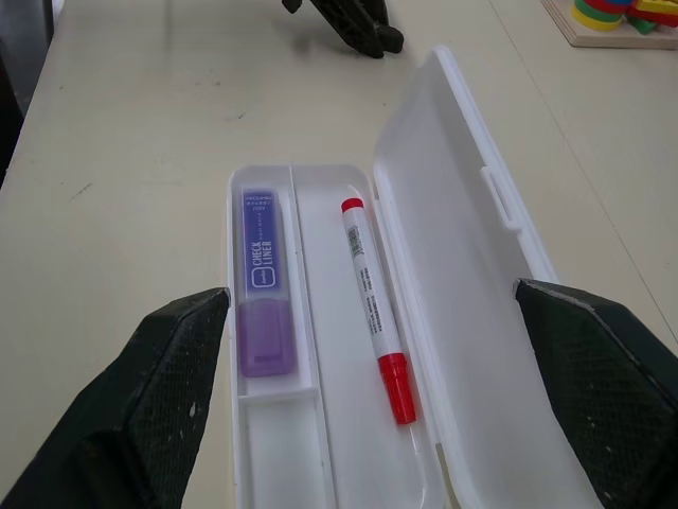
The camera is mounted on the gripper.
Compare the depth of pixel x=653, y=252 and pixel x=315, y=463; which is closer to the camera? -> Pixel x=315, y=463 is closer to the camera.
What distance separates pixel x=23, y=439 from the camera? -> Approximately 185 mm.
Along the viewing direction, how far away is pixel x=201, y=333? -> Pixel x=201, y=333 sits about 83 mm away.
